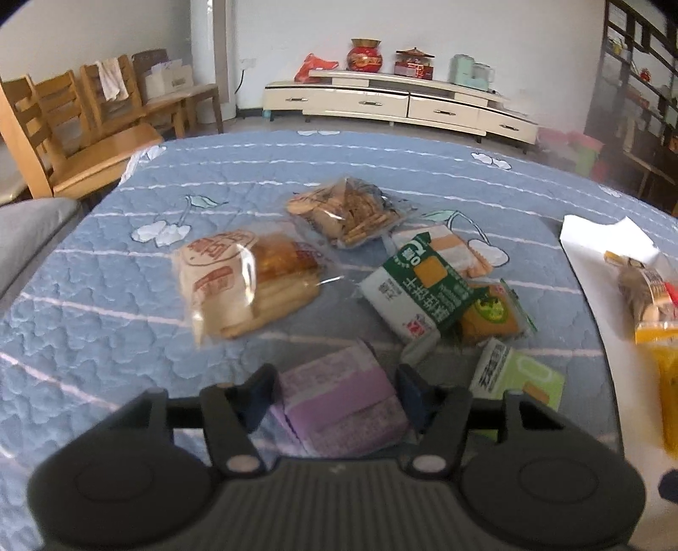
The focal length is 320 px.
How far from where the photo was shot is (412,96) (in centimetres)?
201.9

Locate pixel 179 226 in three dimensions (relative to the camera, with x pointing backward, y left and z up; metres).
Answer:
(-0.267, 0.148, 0.067)

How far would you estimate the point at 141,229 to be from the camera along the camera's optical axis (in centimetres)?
26.7

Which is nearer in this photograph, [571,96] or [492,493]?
[492,493]

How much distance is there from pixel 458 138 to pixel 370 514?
8.839 feet

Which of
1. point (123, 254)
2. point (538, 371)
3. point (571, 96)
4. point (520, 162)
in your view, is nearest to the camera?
point (538, 371)

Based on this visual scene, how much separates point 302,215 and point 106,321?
17.3 cm

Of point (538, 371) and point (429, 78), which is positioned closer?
point (538, 371)

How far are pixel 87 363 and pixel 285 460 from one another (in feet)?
0.598

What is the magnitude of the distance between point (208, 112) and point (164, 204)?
7.555 feet

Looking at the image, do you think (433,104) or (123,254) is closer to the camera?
(123,254)

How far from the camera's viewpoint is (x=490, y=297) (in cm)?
19.1

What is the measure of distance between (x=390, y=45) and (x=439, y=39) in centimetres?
40.8

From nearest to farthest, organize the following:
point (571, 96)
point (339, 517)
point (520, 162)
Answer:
point (339, 517) → point (520, 162) → point (571, 96)

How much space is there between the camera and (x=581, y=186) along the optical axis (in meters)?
0.420

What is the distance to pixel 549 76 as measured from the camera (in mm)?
1778

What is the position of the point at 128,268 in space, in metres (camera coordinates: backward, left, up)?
(-0.225, 0.176, 0.024)

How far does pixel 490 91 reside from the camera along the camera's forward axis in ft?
6.479

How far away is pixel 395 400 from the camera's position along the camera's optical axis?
0.404 feet

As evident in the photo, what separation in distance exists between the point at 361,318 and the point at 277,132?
0.412m

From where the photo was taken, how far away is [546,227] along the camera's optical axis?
0.974 ft

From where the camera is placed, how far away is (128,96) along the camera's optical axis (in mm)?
1343

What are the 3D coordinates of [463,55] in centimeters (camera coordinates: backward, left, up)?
(-181.9, -101.0, 193.0)
